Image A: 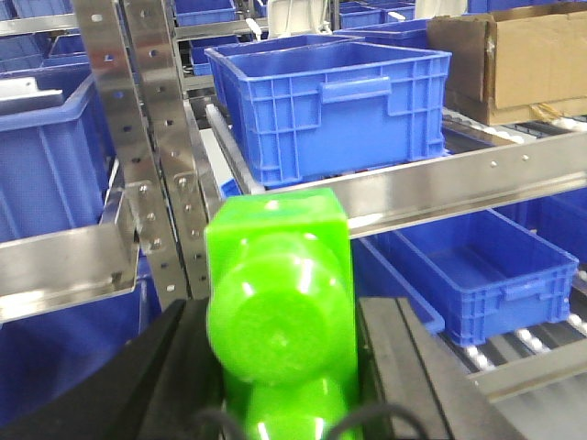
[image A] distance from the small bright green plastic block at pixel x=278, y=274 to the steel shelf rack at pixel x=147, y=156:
60.9cm
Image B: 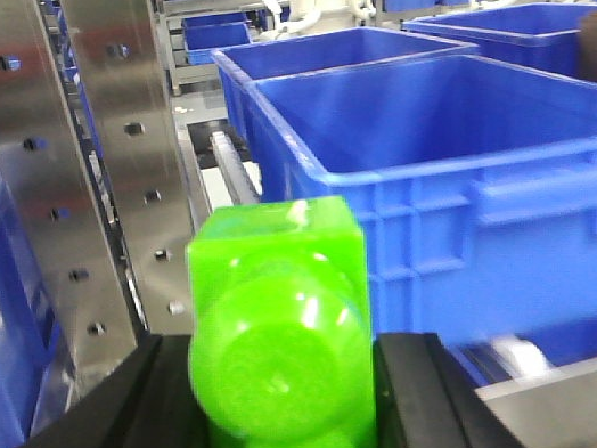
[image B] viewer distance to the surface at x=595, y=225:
41.0cm
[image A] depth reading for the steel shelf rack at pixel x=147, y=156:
66.0cm
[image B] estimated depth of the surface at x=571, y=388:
38.7cm
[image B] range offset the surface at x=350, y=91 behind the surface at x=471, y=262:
34.5cm
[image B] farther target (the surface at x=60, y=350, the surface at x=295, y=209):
the surface at x=60, y=350
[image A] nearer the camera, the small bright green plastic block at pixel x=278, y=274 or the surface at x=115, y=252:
the small bright green plastic block at pixel x=278, y=274
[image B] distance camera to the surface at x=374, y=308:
43.4cm
